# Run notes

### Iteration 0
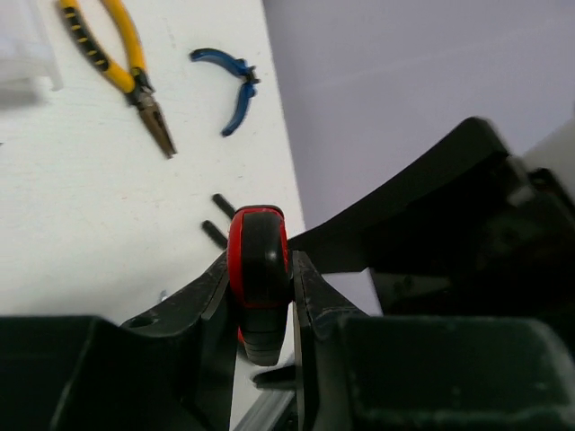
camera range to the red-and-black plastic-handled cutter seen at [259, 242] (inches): 3.9
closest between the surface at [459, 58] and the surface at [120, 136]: surface at [120, 136]

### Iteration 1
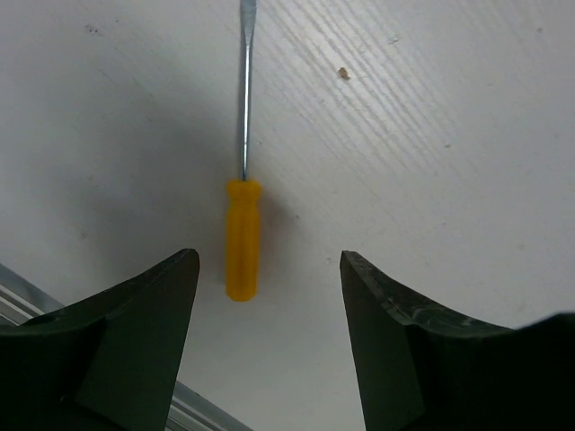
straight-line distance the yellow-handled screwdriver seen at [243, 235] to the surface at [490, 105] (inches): 5.9
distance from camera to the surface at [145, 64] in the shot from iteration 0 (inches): 14.4
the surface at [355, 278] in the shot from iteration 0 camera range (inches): 29.0
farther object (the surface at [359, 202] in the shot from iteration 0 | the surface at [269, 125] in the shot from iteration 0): surface at [269, 125] in the shot from iteration 0
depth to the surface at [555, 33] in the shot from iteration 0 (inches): 20.8
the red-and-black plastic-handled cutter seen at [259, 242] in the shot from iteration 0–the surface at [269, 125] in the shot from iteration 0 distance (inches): 20.8
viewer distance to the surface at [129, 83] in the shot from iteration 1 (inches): 6.7
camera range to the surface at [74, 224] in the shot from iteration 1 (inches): 7.6
